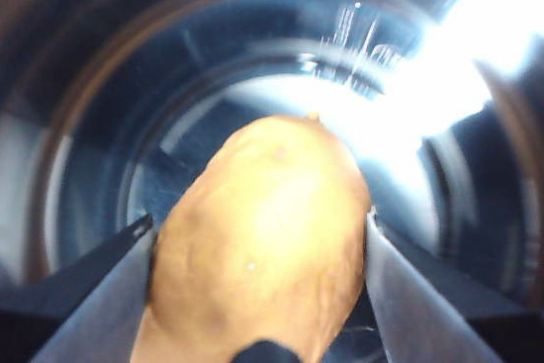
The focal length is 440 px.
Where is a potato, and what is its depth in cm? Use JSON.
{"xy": [258, 250], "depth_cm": 10.6}
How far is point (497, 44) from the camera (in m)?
0.148
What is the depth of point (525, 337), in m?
0.069
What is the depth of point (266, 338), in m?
0.102
